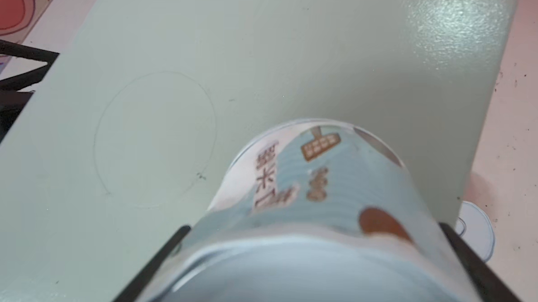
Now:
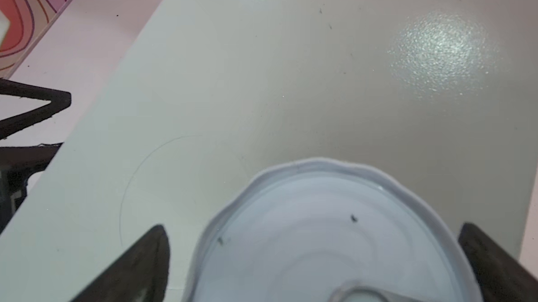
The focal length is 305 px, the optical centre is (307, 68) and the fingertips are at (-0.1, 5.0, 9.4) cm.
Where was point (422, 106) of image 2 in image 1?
[386, 45]
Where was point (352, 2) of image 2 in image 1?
out of view
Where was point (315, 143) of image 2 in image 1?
[279, 82]
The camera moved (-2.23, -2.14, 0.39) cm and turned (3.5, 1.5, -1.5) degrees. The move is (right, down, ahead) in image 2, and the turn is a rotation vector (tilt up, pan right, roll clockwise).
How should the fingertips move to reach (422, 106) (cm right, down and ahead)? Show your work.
Same point in image 1: (386, 45)
Lens distortion: small
Without the rotation = (386, 45) rotated by (-3.5, -1.5, 1.5) degrees = (378, 66)
Parallax in x = 378 - 422 = -44 px
Pixels from centre = 378 - 307 = 71 px
Depth = (focal length * move right - pixels from centre * move ahead) / parallax = (305 * (-2.23) - 71 * 0.39) / (-44) = (-680.15 - 27.69) / (-44) = -707.84 / (-44) = 16.1 cm
Right of the camera = (x - centre x) * depth / focal length = (422 - 307) * 16.1 / 305 = 6.1 cm
Down from the camera = (y - centre y) * depth / focal length = (106 - 68) * 16.1 / 305 = 2.0 cm
From the fingertips = (right, down, depth) - fingertips = (6.1, 2.0, 16.1) - (-0.1, 5.0, 9.4) = (6.2, -3.0, 6.7) cm
Between the fingers? no
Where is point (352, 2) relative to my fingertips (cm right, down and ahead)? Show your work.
Same point in image 1: out of view, so can't triangulate
Estimated depth ~ 17.3 cm
Right of the camera ~ 2.5 cm
Down from the camera ~ -3.5 cm
From the fingertips = (right, down, depth) - fingertips = (2.5, -3.5, 17.3) - (-0.1, 5.0, 9.4) = (2.6, -8.5, 7.9) cm
Between the fingers? no
